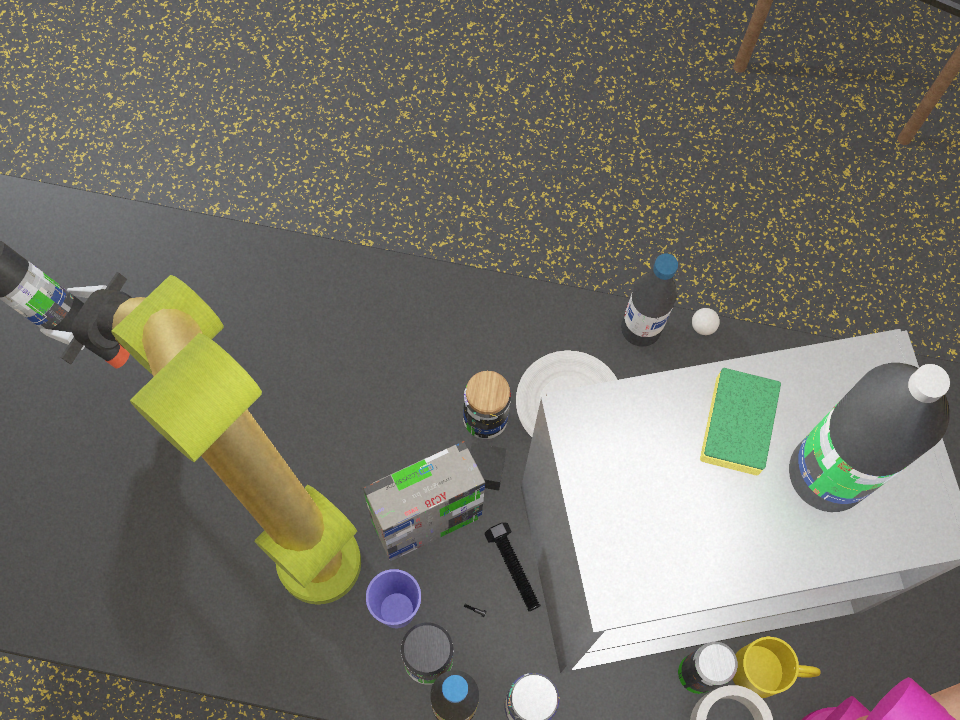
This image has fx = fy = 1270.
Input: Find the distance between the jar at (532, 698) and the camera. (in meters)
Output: 1.57 meters.
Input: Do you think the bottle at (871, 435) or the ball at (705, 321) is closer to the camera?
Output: The bottle.
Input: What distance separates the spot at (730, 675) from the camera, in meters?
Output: 1.58 meters.
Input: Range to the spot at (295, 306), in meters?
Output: 1.88 meters.
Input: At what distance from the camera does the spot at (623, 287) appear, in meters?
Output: 2.57 meters.
